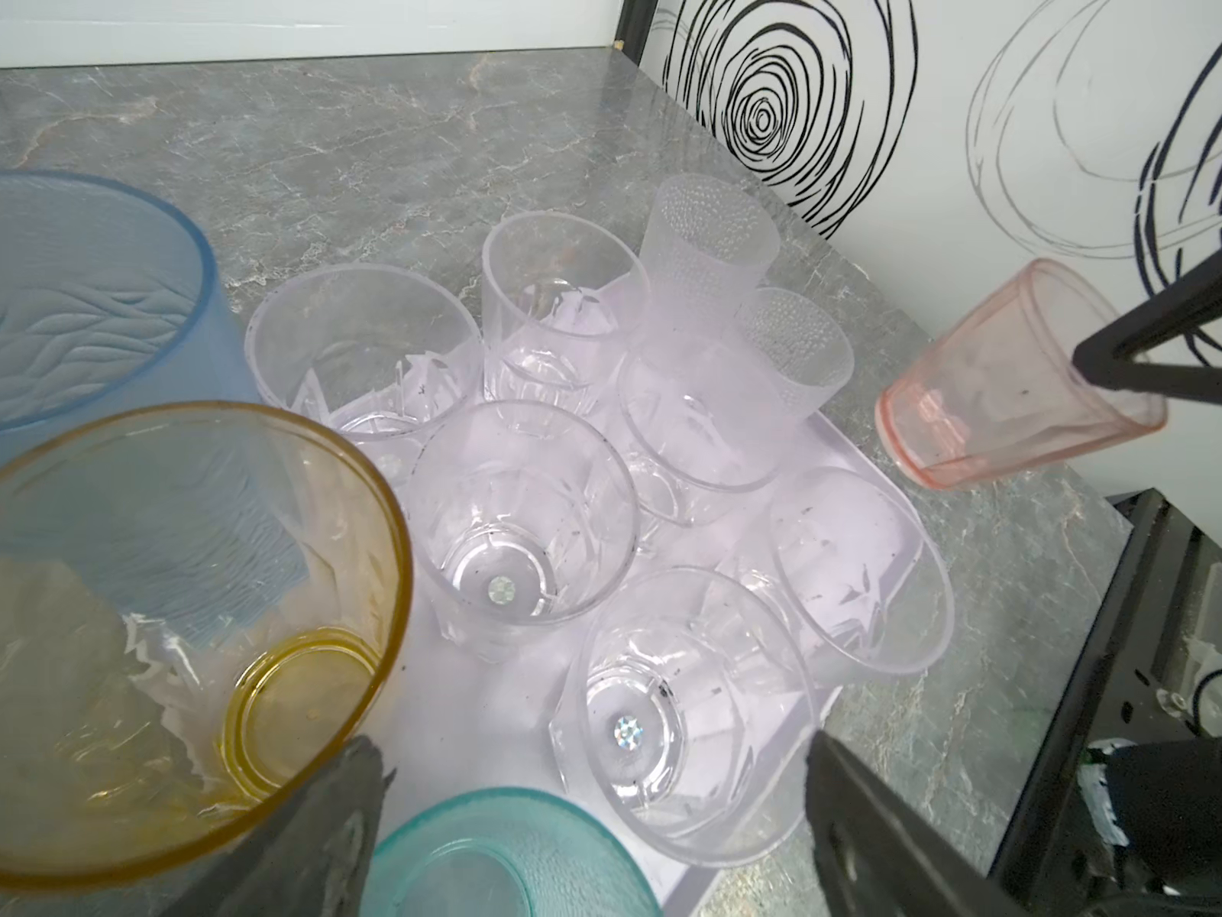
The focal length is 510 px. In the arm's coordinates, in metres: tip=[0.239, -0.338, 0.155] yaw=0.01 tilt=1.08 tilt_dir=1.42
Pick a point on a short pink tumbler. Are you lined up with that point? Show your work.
Short pink tumbler: at (994, 409)
Where the gripper would land, going straight down: (550, 779)
Error right in the picture ≈ 0.180 m
Error up in the picture ≈ 0.126 m
Picture right, in the arm's axes = (cos(yaw), sin(yaw)) = (cos(0.01), sin(0.01)) = (1.000, 0.010)
Picture up, in the arm's axes = (-sin(yaw), cos(yaw)) = (-0.010, 1.000)
Move = error right · picture right + error up · picture up = 0.180 · (1.000, 0.010) + 0.126 · (-0.010, 1.000) = (0.179, 0.128) m
Target = tip + move = (0.239, -0.338) + (0.179, 0.128) = (0.418, -0.210) m
Length of the move = √(0.179² + 0.128²) = 0.220 m
Lined up (within 0.02 m)? 0.220 ≥ 0.02, so no
